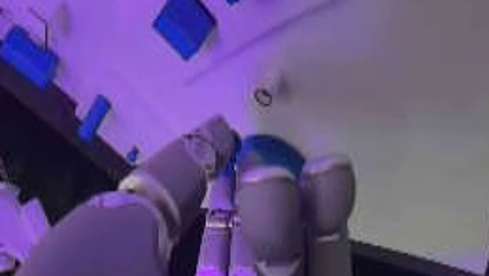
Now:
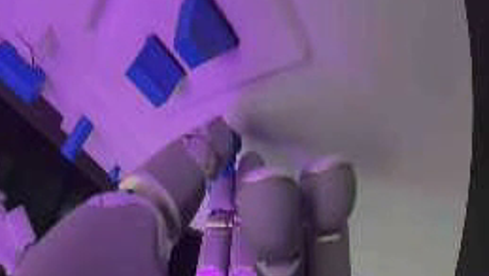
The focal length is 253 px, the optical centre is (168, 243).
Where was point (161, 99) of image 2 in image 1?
[192, 50]
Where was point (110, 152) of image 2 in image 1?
[128, 132]
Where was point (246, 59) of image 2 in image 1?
out of view
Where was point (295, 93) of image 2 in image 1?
[335, 35]
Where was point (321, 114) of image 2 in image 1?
[363, 57]
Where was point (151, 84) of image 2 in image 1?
[181, 33]
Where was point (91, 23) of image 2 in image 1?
out of view
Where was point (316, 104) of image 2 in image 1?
[357, 46]
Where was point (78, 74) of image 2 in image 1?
[94, 47]
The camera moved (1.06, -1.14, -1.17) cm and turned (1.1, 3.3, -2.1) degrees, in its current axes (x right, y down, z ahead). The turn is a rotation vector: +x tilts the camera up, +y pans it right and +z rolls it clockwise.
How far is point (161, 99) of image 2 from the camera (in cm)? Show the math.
In image 1: (192, 50)
Lens distortion: too large to triangulate
Depth by eye ≈ 10.7 cm
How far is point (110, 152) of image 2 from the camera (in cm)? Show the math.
In image 1: (128, 132)
Lens distortion: too large to triangulate
Depth by eye ≈ 27.5 cm
